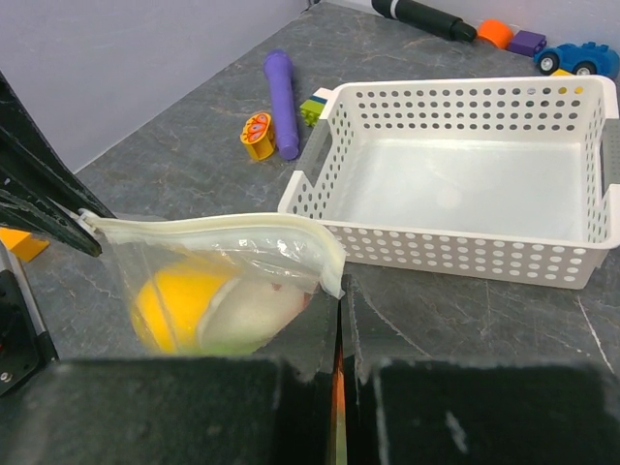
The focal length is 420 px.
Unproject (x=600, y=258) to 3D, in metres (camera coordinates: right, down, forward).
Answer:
(0.223, 0.020, 0.302)

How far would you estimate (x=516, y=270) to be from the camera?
0.354 m

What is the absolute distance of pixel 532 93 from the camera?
1.381 ft

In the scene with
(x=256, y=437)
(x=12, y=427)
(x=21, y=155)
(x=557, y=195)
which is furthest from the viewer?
(x=12, y=427)

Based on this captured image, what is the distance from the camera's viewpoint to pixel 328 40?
0.746 meters

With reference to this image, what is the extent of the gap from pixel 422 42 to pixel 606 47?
262 mm

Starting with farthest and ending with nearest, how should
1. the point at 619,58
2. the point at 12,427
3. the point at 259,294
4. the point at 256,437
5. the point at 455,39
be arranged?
the point at 455,39, the point at 619,58, the point at 12,427, the point at 259,294, the point at 256,437

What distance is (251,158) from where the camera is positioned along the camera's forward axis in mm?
610

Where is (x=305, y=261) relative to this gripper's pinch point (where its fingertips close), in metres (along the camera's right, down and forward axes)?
(-0.013, -0.007, -0.004)

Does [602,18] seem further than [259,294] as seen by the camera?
Yes

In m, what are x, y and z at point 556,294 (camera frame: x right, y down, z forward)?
(0.223, 0.056, 0.360)

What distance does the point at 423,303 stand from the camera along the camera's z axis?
0.396 m

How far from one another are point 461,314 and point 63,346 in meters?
0.450

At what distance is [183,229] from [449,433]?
0.160 metres

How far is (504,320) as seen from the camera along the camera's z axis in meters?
0.361

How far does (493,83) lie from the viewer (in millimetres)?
429

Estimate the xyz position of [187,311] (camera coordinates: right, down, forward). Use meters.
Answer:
(-0.055, 0.036, 0.195)

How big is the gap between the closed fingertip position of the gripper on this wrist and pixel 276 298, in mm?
35

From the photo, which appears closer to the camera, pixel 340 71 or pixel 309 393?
pixel 309 393

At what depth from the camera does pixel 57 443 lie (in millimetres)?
31

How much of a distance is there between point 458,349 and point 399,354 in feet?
1.041

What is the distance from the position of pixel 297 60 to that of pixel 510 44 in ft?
1.140

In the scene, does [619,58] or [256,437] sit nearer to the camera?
[256,437]

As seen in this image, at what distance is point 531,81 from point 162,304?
1.346 feet

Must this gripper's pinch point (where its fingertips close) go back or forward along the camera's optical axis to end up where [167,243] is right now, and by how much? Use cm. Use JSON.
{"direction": "forward", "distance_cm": 3.6}

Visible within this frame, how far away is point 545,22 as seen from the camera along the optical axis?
1.787ft

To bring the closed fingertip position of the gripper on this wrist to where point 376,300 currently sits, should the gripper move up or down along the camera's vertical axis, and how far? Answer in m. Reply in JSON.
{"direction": "down", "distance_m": 0.051}
